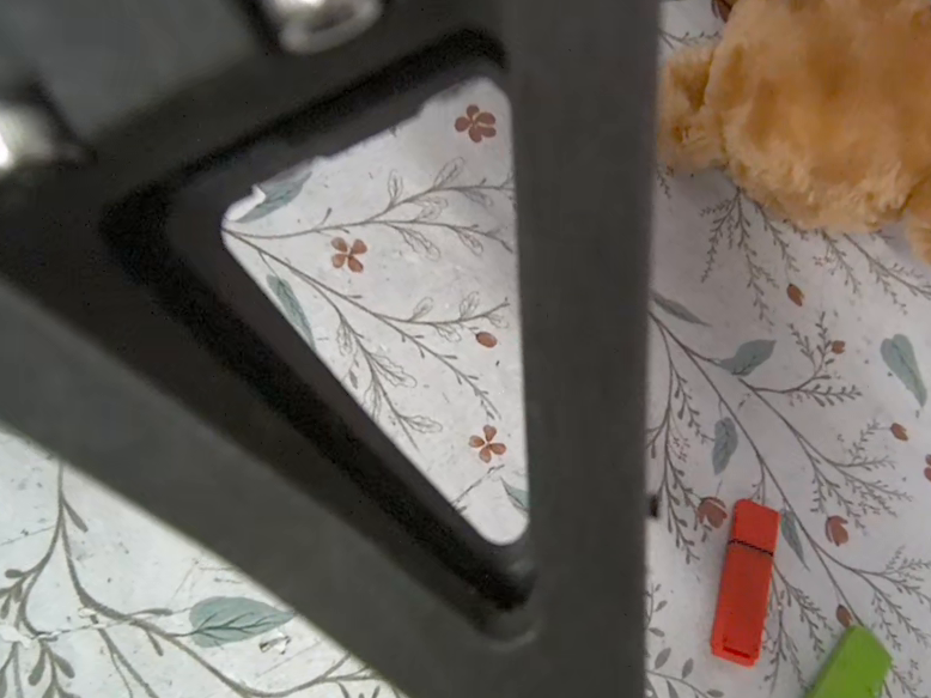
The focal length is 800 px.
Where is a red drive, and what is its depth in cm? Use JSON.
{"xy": [741, 614], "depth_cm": 28.7}
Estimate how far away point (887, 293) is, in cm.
36.3
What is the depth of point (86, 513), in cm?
24.5
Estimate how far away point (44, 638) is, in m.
0.23
